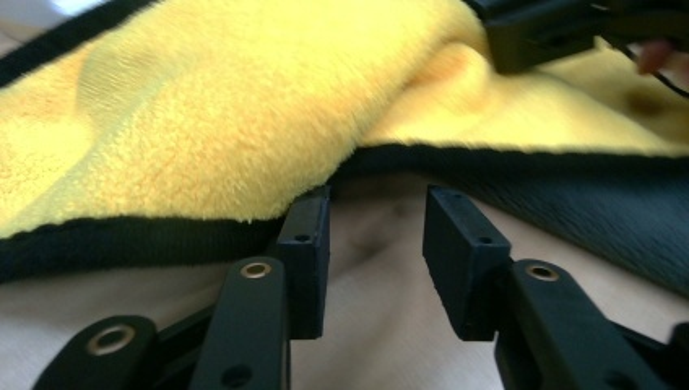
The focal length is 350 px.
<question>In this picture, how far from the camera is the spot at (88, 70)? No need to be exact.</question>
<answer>About 130 mm from the camera.</answer>
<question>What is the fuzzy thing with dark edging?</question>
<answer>A yellow cloth</answer>
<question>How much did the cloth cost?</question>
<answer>I can't tell the cloth's price from the photo.</answer>
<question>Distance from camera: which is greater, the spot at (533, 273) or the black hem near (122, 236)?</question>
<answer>Probably the black hem near (122, 236).</answer>
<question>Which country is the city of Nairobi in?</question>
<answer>Kenya</answer>
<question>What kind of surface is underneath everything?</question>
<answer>A plain, pale surface</answer>
